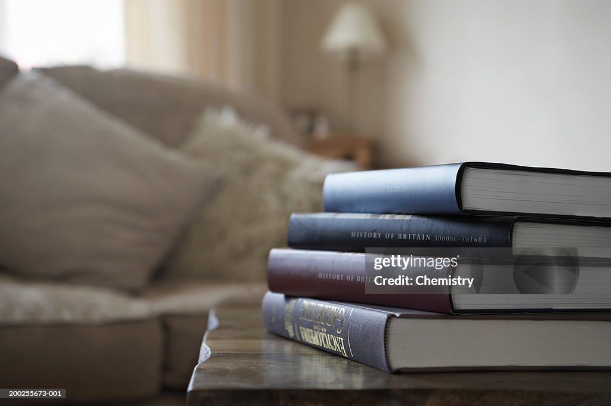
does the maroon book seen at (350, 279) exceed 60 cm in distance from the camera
Yes.
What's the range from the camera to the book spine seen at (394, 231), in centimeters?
Approximately 92.6 cm.
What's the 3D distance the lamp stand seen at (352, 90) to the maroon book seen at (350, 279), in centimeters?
Approximately 265.3 cm.
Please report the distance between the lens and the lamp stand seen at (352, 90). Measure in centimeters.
Approximately 353.0 cm.
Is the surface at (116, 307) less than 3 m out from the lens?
Yes.
